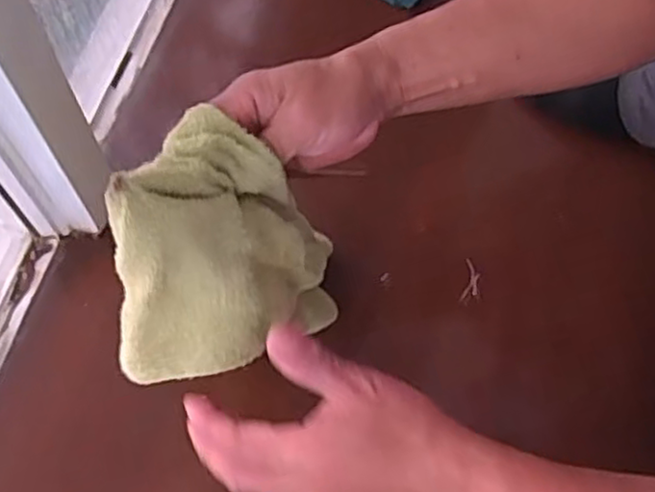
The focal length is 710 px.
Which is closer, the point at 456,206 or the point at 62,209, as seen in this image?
the point at 62,209

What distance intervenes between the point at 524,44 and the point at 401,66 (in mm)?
69

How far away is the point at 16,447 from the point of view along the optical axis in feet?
1.560

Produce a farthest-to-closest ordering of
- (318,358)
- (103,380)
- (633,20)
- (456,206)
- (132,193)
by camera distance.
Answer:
1. (456,206)
2. (103,380)
3. (633,20)
4. (318,358)
5. (132,193)

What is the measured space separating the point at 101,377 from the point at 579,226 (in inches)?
15.99

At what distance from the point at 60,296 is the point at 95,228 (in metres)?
0.059

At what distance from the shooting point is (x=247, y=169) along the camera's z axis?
13.96 inches

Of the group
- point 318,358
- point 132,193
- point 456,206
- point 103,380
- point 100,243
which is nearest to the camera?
point 132,193

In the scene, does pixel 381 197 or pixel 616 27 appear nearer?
pixel 616 27

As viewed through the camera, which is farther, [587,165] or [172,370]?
[587,165]

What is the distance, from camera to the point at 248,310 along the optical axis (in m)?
0.372

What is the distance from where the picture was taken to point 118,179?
0.280 m

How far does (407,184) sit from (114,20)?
0.308m

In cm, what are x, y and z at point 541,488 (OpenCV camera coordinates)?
(9.6, 10.9, 31.6)

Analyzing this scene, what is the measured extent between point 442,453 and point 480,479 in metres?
0.020

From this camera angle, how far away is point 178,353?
0.381 metres

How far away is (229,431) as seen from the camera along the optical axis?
1.114 ft

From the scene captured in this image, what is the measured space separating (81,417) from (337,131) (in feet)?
0.916

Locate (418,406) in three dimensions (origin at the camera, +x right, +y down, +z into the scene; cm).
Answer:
(4.3, 7.5, 33.0)

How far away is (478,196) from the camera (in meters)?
0.610

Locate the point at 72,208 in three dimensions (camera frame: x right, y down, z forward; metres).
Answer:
(-0.193, -0.028, 0.534)

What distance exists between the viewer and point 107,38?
0.640 meters

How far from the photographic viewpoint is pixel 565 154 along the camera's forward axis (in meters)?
0.594
